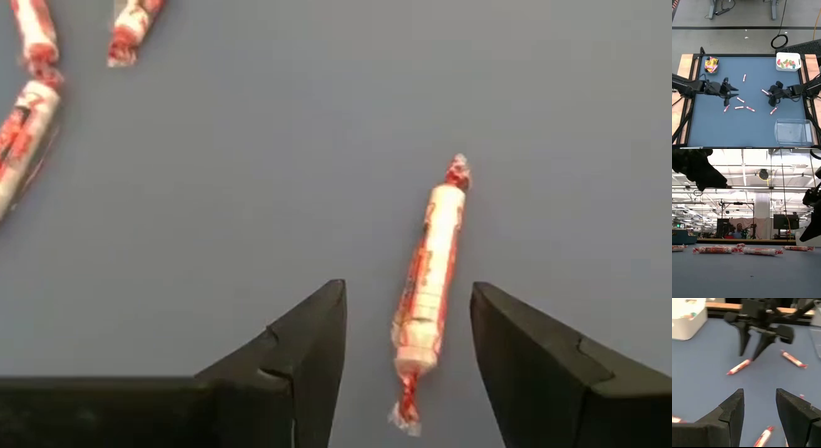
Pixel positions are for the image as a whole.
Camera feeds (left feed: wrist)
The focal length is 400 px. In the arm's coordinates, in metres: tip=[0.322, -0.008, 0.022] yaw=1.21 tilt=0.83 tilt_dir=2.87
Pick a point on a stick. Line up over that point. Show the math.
Stick: pixel (423, 280)
Where the gripper would land: (414, 312)
Offset right in the image: about 0.003 m
Offset up in the image: about 0.010 m
Image right, in the arm's axes = (cos(yaw), sin(yaw)) = (cos(1.21), sin(1.21)) = (0.353, 0.936)
Image up, in the arm's axes = (-sin(yaw), cos(yaw)) = (-0.936, 0.353)
Move = offset right * image right + offset up * image up = 0.003 * (0.353, 0.936) + 0.010 * (-0.936, 0.353) = (-0.008, 0.006) m
Target = tip + move = (0.322, -0.008) + (-0.008, 0.006) = (0.314, -0.002) m
Length of the move = sqrt((-0.008)^2 + 0.006^2) = 0.010 m
Lined up before moving (within 0.02 m)? 0.010 < 0.02, so yes
